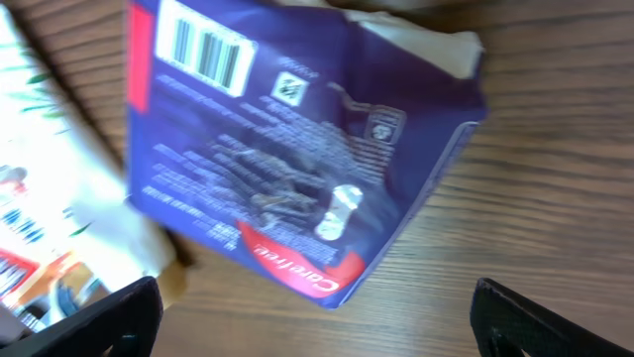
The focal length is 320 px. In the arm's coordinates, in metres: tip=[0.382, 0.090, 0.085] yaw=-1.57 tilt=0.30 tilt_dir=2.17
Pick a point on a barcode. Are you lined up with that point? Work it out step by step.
Barcode: at (201, 46)
Where the gripper would land: (339, 209)
Offset right in the picture ≈ -0.051 m
Offset up in the picture ≈ 0.058 m
Picture right, in the arm's axes = (cos(yaw), sin(yaw)) = (cos(-1.57), sin(-1.57)) = (0.001, -1.000)
Picture up, in the arm's axes = (-sin(yaw), cos(yaw)) = (1.000, 0.001)
Move = offset right × picture right + offset up × picture up = -0.051 × (0.001, -1.000) + 0.058 × (1.000, 0.001) = (0.058, 0.051) m
Target = tip + move = (0.382, 0.090) + (0.058, 0.051) = (0.440, 0.141) m
Distance to move = √(0.058² + 0.051²) = 0.077 m
Lined up (within 0.02 m)? 0.077 ≥ 0.02, so no
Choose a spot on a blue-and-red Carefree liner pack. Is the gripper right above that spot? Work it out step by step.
Blue-and-red Carefree liner pack: at (307, 110)
Where the gripper would land: (339, 209)
Offset right in the picture ≈ -0.013 m
Offset up in the picture ≈ 0.039 m
Picture right, in the arm's axes = (cos(yaw), sin(yaw)) = (cos(-1.57), sin(-1.57)) = (0.001, -1.000)
Picture up, in the arm's axes = (-sin(yaw), cos(yaw)) = (1.000, 0.001)
Move = offset right × picture right + offset up × picture up = -0.013 × (0.001, -1.000) + 0.039 × (1.000, 0.001) = (0.039, 0.013) m
Target = tip + move = (0.382, 0.090) + (0.039, 0.013) = (0.421, 0.103) m
Distance to move = √(0.039² + 0.013²) = 0.041 m
Lined up (within 0.02 m)? 0.041 ≥ 0.02, so no
